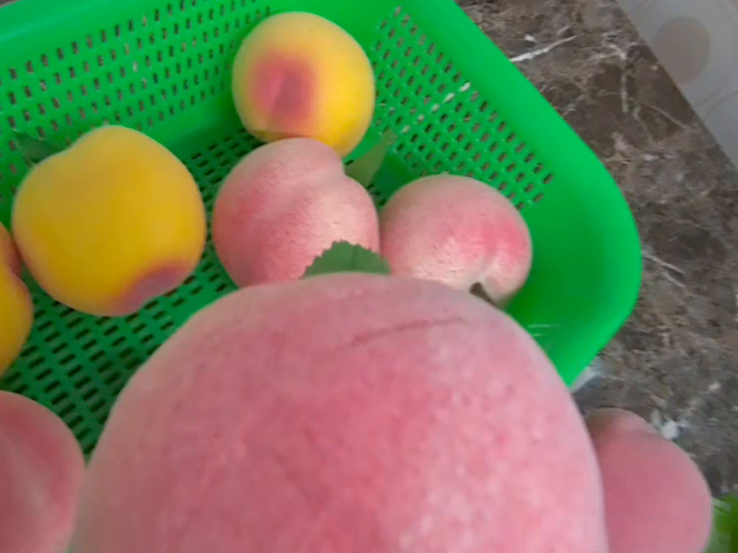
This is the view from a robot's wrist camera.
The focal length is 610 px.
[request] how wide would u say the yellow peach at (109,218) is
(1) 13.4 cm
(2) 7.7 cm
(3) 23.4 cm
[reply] 2
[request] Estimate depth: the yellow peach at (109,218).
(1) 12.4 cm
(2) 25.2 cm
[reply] 2
